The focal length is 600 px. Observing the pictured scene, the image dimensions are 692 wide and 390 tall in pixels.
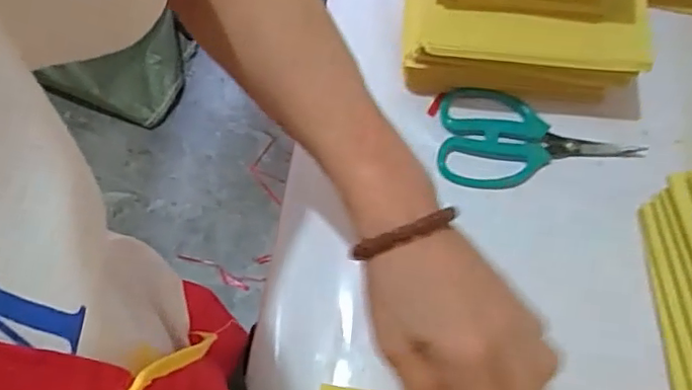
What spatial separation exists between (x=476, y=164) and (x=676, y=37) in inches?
8.49

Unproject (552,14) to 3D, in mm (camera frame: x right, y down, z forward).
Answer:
(148, -129, 440)

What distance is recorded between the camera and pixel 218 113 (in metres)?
1.505

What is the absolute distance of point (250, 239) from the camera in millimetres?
1410

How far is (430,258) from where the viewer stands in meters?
0.291

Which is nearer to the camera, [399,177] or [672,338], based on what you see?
[399,177]

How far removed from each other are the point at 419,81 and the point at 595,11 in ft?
0.435

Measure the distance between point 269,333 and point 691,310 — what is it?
0.907ft

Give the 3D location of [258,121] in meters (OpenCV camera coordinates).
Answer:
(-0.217, -0.183, 1.493)

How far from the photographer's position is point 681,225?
0.412m

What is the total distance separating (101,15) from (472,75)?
1.011ft

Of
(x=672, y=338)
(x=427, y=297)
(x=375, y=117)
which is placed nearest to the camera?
(x=427, y=297)

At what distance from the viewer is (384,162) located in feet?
1.005

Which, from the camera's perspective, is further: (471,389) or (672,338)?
(672,338)

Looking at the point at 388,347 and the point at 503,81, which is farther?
the point at 503,81

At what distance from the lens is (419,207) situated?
297 mm

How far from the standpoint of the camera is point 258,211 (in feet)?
4.720

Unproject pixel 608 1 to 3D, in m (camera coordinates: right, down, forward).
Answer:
(0.181, -0.134, 0.425)

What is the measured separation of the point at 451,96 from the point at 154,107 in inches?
45.08

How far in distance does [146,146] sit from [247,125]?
255 millimetres

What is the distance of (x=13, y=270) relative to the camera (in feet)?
0.513

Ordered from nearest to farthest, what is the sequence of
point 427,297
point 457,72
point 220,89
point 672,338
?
point 427,297
point 672,338
point 457,72
point 220,89

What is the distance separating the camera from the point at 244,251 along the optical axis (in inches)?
54.84
